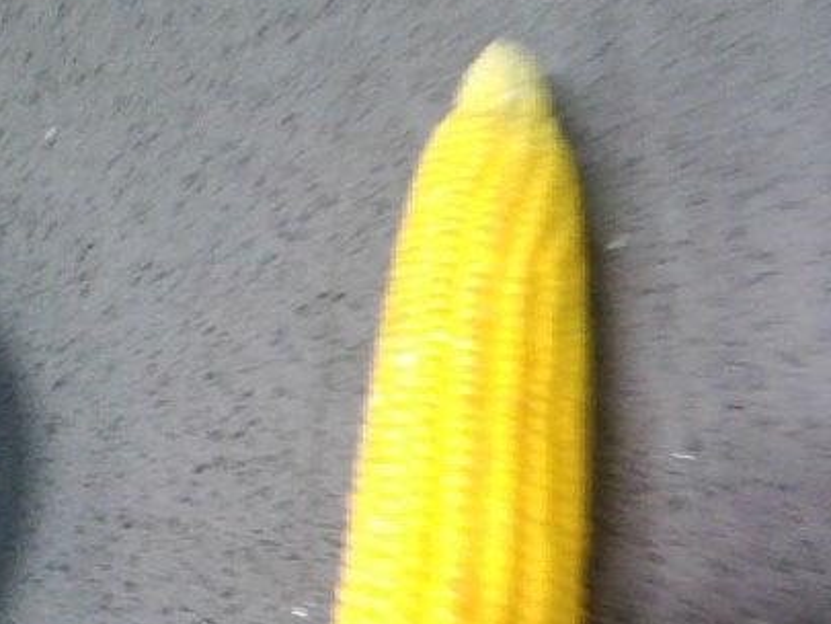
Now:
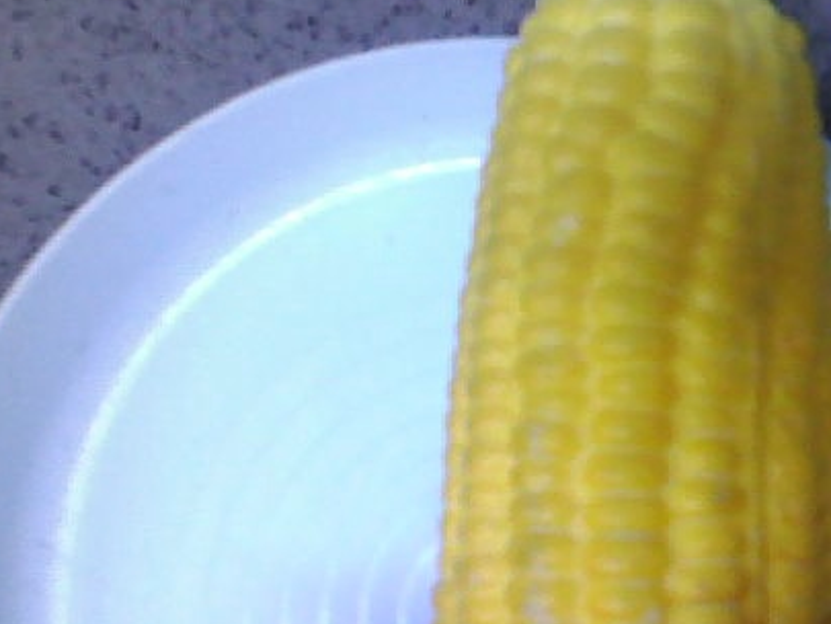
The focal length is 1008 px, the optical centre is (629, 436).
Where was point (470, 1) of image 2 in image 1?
out of view
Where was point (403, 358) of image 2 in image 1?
out of view
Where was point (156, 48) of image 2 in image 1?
out of view
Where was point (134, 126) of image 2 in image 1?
out of view
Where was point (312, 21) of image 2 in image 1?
out of view
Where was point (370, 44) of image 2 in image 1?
out of view
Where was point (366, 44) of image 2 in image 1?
out of view
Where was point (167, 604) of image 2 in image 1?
out of view
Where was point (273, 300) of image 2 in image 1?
out of view
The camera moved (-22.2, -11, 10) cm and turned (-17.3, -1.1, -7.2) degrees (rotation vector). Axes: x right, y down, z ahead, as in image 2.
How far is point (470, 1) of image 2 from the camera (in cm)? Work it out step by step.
In image 1: out of view, so can't triangulate
Depth: about 18.0 cm
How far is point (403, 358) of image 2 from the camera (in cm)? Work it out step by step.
In image 1: out of view, so can't triangulate
Depth: about 17.5 cm
